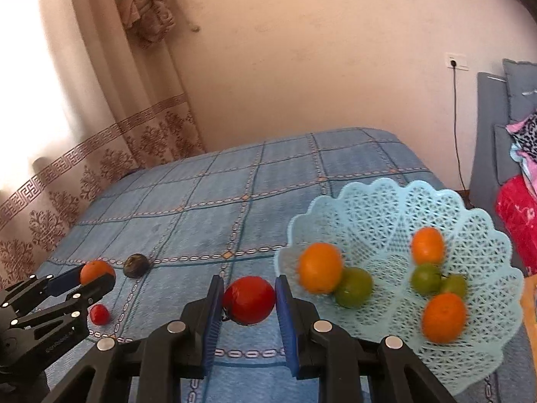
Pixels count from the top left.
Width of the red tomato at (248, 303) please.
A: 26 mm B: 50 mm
A
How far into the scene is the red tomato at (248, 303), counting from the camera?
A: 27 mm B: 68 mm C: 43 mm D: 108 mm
D
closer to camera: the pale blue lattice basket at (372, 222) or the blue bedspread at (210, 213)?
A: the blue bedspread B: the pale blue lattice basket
B
